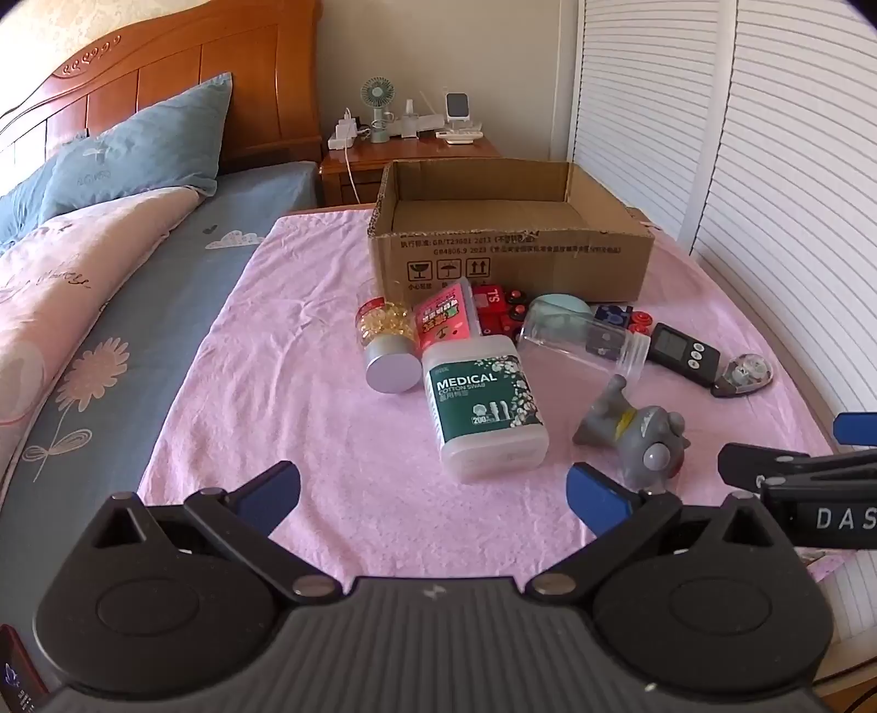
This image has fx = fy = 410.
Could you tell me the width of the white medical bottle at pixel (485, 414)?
Probably around 6.0 centimeters.
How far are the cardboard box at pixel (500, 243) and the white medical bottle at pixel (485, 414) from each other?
Estimated: 15.9 centimeters.
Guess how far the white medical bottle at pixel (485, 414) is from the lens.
That's 22.8 centimeters.
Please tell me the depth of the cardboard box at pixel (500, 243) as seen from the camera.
Maybe 32.0 centimeters.
